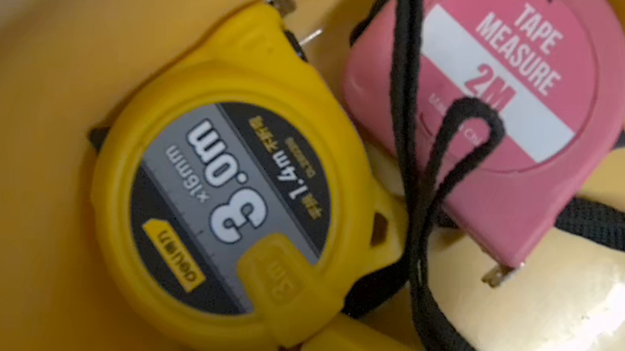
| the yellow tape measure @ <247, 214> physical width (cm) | 5.6 |
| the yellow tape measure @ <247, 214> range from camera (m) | 0.102 |
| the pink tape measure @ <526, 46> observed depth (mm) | 111 |
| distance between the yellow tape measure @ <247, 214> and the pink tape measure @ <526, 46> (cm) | 6.8 |
